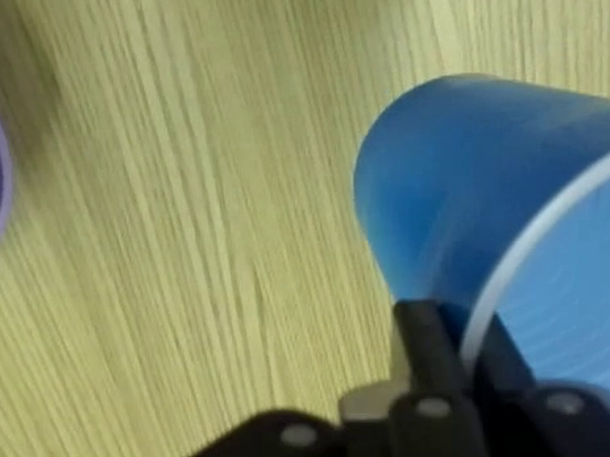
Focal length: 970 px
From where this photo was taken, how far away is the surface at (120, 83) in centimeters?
33.5 centimeters

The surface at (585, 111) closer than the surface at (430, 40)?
yes

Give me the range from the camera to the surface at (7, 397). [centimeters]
41.3 centimeters

